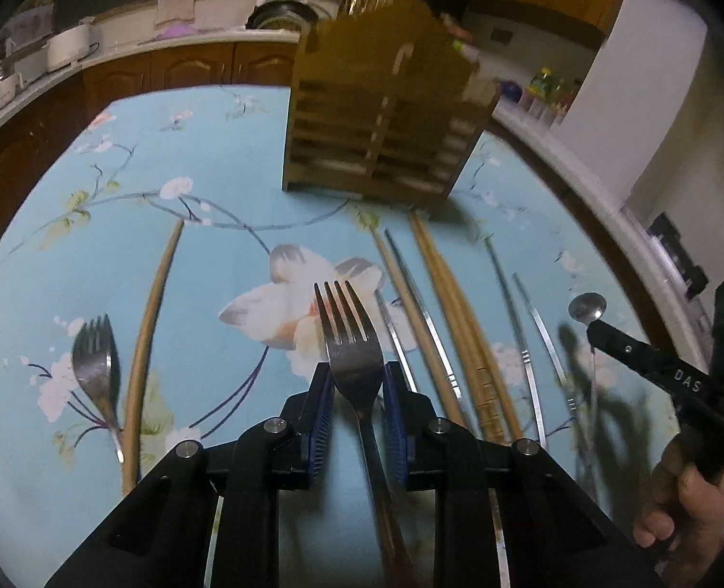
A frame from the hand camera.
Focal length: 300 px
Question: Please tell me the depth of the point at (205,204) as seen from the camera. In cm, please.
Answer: 19.7 centimetres.

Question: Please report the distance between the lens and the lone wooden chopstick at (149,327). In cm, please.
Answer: 13.2 centimetres.

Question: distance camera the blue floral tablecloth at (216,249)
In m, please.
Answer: 0.175 metres.

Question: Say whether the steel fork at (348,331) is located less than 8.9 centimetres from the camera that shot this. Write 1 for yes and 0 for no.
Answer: 0

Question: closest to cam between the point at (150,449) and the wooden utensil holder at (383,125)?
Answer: The point at (150,449).

